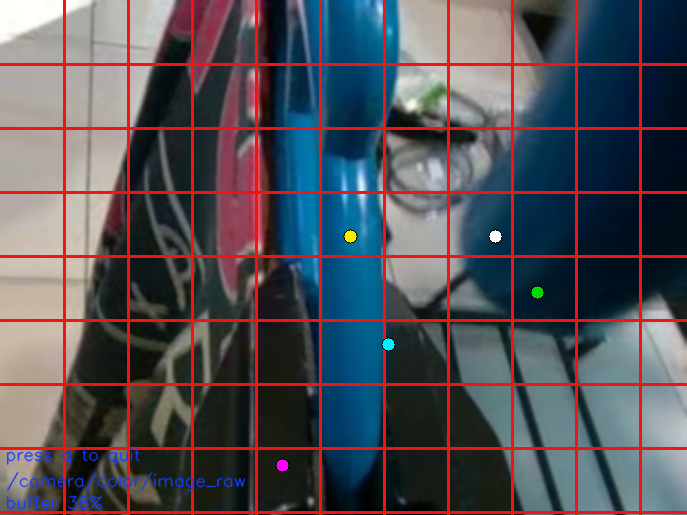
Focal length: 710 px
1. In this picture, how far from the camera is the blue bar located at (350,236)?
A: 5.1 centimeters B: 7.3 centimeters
B: 7.3 centimeters
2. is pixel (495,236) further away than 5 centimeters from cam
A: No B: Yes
B: Yes
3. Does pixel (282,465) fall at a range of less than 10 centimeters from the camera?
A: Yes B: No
A: Yes
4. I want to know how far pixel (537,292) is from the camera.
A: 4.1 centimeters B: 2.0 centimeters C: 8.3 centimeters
C: 8.3 centimeters
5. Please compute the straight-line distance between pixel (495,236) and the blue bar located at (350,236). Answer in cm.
2.0 centimeters
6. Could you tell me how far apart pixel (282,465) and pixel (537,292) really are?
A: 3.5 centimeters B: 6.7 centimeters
A: 3.5 centimeters
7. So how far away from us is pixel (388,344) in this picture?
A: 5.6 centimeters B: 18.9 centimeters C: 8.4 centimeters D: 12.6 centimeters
C: 8.4 centimeters
